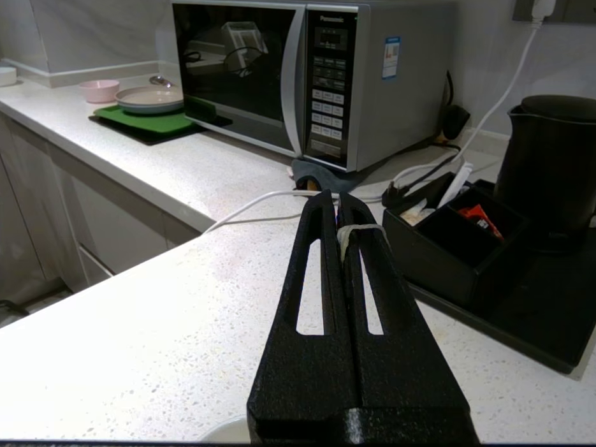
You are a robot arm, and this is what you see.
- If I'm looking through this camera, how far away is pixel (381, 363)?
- 3.0 inches
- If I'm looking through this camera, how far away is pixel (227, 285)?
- 19.6 inches
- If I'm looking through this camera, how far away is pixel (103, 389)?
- 14.6 inches
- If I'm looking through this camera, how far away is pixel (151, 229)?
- 33.8 inches
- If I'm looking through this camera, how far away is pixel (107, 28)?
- 55.9 inches
